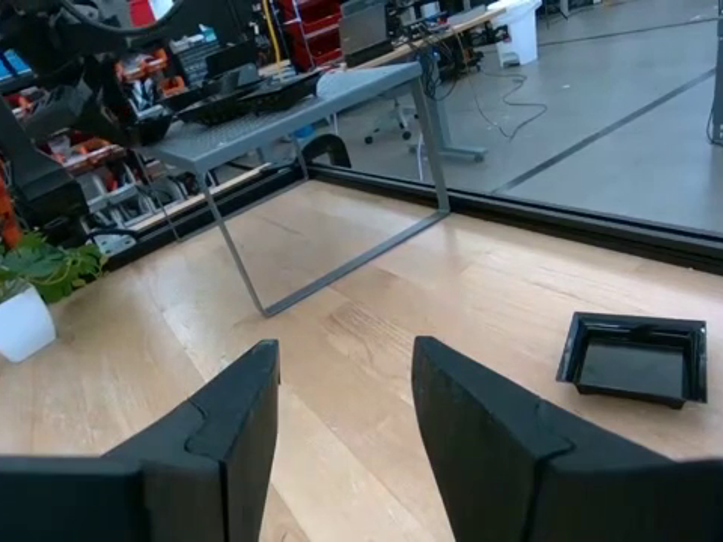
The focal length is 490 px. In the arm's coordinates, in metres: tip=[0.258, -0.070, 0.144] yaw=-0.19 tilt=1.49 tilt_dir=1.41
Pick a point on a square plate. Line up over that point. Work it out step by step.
Square plate: at (634, 359)
Where the gripper would land: below the picture
Error right in the picture ≈ 0.134 m
Error up in the picture ≈ 0.129 m
Picture right, in the arm's axes = (cos(yaw), sin(yaw)) = (cos(-0.19), sin(-0.19)) = (0.982, -0.189)
Picture up, in the arm's axes = (-sin(yaw), cos(yaw)) = (0.189, 0.982)
Move = error right × picture right + error up × picture up = 0.134 × (0.982, -0.189) + 0.129 × (0.189, 0.982) = (0.156, 0.101) m
Goal = tip + move = (0.258, -0.070) + (0.156, 0.101) = (0.414, 0.031) m
Distance to move = √(0.156² + 0.101²) = 0.186 m
Lined up before the move (within 0.02 m)? 0.186 ≥ 0.02, so no
